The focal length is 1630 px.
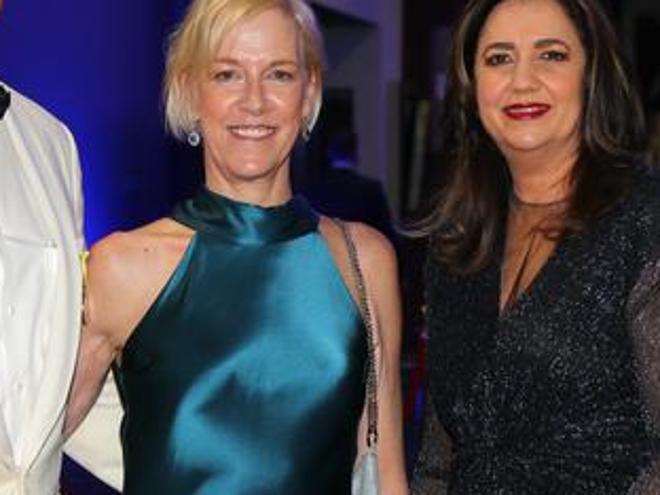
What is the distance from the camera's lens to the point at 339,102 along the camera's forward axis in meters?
12.8

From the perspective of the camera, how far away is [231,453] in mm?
2467

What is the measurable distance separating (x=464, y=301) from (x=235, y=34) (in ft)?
1.86

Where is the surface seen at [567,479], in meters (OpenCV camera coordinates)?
(0.36, 0.35, 2.46)

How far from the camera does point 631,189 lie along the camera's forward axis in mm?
2540

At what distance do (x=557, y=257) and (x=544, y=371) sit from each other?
18 centimetres

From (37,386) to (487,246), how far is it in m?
0.77

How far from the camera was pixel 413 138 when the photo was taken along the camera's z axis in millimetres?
13289

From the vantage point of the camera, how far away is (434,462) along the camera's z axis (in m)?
2.76

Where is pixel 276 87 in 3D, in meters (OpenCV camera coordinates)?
(-0.08, -0.25, 2.55)

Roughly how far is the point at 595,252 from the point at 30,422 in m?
0.89

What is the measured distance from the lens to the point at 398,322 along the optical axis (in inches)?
106

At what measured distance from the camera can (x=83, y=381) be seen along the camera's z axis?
257 cm

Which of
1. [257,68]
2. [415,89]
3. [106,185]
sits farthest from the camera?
[415,89]

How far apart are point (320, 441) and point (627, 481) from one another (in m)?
0.47

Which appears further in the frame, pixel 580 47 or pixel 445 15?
pixel 445 15

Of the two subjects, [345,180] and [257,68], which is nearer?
[257,68]

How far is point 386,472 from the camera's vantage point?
2.61 meters

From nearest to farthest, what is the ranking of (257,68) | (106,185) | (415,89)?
(257,68) < (106,185) < (415,89)

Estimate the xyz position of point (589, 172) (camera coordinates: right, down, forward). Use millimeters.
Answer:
(411, -119, 2584)

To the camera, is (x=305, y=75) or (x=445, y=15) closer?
(x=305, y=75)

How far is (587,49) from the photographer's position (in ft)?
8.50

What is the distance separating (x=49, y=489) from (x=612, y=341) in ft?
2.91
